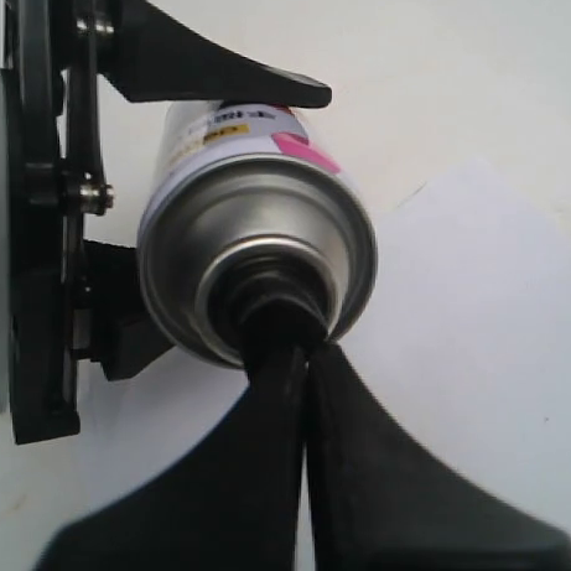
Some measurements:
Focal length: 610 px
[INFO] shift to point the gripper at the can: 1 centimetre to the left, 4 centimetres up
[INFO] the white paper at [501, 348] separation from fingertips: 14 centimetres
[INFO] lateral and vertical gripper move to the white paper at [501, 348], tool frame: 8 centimetres right; 4 centimetres down
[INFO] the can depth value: 13 centimetres
